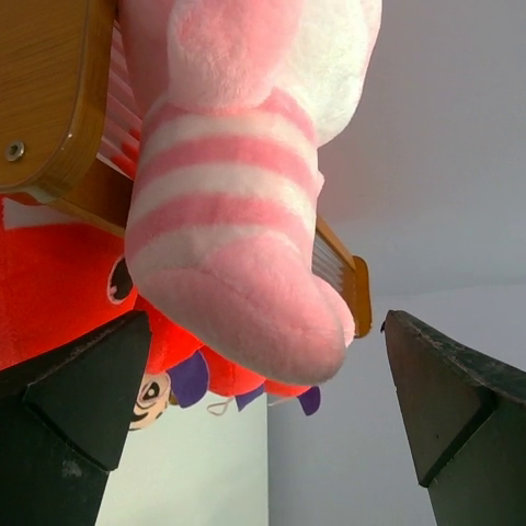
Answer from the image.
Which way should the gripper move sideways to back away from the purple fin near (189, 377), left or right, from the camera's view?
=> right
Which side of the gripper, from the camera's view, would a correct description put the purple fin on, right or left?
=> left
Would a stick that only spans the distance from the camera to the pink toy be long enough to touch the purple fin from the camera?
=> no
